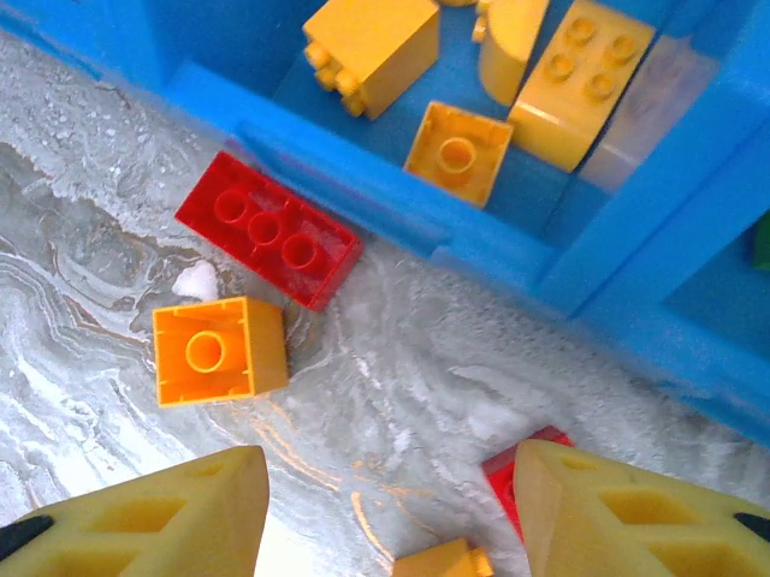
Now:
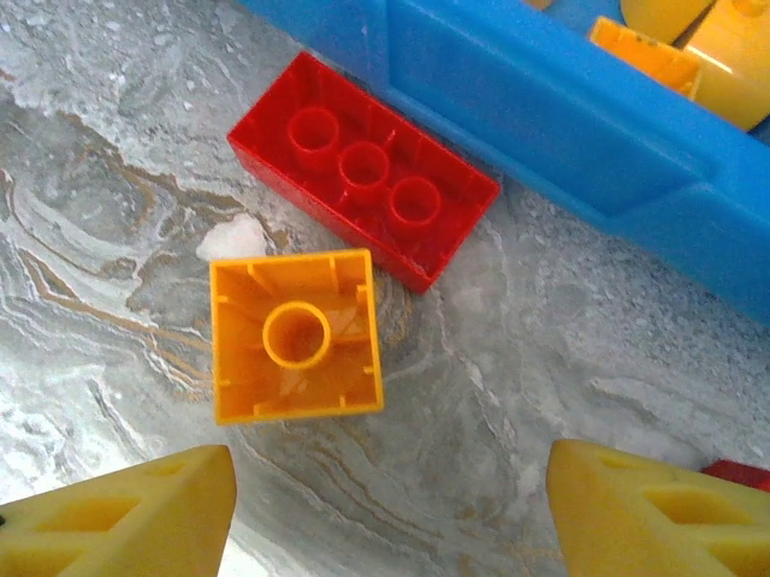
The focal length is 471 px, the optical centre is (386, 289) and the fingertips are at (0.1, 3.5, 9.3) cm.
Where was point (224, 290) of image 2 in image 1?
[161, 326]
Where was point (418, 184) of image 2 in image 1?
[300, 239]
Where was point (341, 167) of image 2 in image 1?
[249, 232]
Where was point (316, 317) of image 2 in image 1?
[217, 340]
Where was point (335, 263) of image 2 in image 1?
[225, 306]
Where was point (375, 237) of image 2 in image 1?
[273, 278]
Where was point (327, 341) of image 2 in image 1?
[224, 355]
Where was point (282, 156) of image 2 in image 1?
[211, 226]
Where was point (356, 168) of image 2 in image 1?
[261, 231]
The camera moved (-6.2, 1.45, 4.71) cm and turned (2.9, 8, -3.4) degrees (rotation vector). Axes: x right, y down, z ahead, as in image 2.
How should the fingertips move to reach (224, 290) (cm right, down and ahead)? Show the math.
Same point in image 1: (161, 326)
Lens distortion: small
With the camera's turn undone = (161, 326) rotated by (-2.9, -8, 3.4) degrees = (70, 338)
Shift in x = 70 - 224 = -154 px
Pixels from centre = 70 - 386 = -316 px
Depth = (focal length * move right - pixels from centre * move ahead) / shift = (471 * (-6.2) - (-316) * 4.71) / (-154) = (-2920.2 - (-1488.36)) / (-154) = -1431.84 / (-154) = 9.3 cm
Right of the camera = (x - centre x) * depth / focal length = (224 - 386) * 9.3 / 471 = -3.2 cm
Down from the camera = (y - centre y) * depth / focal length = (290 - 289) * 9.3 / 471 = 0.0 cm
From the fingertips = (right, down, depth) - fingertips = (-3.2, 0.0, 9.3) - (0.1, 3.5, 9.3) = (-3.3, -3.5, 0.0) cm
Would the fingertips close on that exact spot? no
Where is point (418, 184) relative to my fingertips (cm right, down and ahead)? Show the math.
Same point in image 1: (300, 239)
Lens distortion: small
With the camera's turn undone = (300, 239) rotated by (-2.9, -8, 3.4) degrees = (233, 255)
Shift in x = 233 - 418 = -185 px
Pixels from centre = 233 - 386 = -153 px
Depth = (focal length * move right - pixels from centre * move ahead) / shift = (471 * (-6.2) - (-153) * 4.71) / (-185) = (-2920.2 - (-720.63)) / (-185) = -2199.57 / (-185) = 11.9 cm
Right of the camera = (x - centre x) * depth / focal length = (418 - 386) * 11.9 / 471 = 0.8 cm
Down from the camera = (y - centre y) * depth / focal length = (184 - 289) * 11.9 / 471 = -2.7 cm
From the fingertips = (right, down, depth) - fingertips = (0.8, -2.7, 11.9) - (0.1, 3.5, 9.3) = (0.7, -6.2, 2.6) cm
Would the fingertips close on that exact spot? no
